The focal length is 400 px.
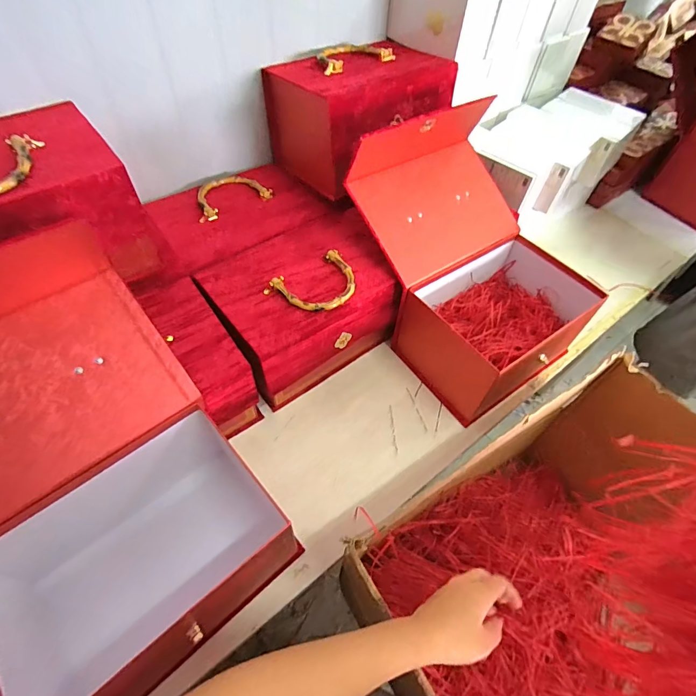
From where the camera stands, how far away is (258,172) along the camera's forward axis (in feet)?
2.71

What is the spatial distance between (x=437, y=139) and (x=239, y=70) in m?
0.38

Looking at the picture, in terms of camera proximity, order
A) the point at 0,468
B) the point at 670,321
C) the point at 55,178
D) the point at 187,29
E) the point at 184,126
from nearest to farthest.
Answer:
the point at 0,468, the point at 55,178, the point at 187,29, the point at 184,126, the point at 670,321

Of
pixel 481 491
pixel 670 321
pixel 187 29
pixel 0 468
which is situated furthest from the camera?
pixel 670 321

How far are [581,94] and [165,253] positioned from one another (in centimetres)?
109.2

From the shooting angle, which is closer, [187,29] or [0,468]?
[0,468]

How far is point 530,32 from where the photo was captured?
2.723 ft

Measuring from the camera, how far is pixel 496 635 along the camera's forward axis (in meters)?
0.39

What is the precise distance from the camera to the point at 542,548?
2.281ft

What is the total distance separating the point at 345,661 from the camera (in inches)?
13.02

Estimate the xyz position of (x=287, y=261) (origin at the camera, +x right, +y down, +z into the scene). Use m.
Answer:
(-0.105, -0.150, 0.695)

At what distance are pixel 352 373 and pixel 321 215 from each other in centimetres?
30.7

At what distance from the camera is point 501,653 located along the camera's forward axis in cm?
57.0

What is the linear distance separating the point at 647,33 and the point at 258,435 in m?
1.36

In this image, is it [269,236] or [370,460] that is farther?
[269,236]

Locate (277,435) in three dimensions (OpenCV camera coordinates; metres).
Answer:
(-0.121, 0.152, 0.690)

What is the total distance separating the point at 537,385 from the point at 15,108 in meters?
0.95

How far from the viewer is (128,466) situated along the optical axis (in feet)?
1.85

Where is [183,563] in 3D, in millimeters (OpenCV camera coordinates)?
(-228, 299, 553)

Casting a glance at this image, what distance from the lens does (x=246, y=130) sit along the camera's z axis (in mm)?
793

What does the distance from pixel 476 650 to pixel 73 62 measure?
888mm

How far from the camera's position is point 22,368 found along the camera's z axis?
1.518ft

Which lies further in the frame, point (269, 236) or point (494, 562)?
point (269, 236)
